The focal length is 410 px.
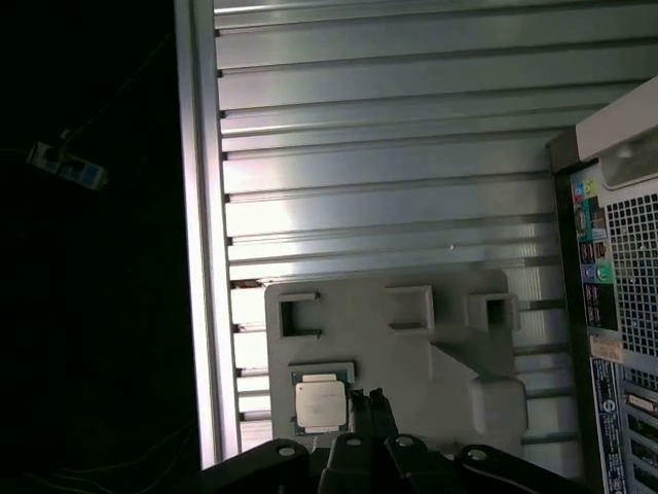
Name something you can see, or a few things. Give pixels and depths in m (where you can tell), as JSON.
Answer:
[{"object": "grey holder plate", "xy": [451, 350]}, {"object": "cpu", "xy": [318, 401], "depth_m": 0.346}]

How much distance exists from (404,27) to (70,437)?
1.370 metres

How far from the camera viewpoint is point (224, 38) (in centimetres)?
38.4

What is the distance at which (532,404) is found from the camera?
1.188ft

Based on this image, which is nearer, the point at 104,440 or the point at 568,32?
the point at 568,32

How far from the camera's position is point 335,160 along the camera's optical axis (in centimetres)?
37.6

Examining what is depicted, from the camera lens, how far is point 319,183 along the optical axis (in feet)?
1.231

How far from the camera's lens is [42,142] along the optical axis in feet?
3.943

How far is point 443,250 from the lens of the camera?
1.217 feet

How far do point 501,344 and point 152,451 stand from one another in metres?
1.153

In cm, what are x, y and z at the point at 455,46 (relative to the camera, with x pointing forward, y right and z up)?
(37.8, 12.1, 19.4)

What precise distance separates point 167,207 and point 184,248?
132 millimetres

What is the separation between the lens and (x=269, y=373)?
36.3 cm

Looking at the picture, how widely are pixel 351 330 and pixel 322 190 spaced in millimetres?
130

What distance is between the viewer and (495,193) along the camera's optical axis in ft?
1.218

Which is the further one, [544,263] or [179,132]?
[179,132]

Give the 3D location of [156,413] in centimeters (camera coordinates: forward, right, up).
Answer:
(117.3, -49.3, -45.9)
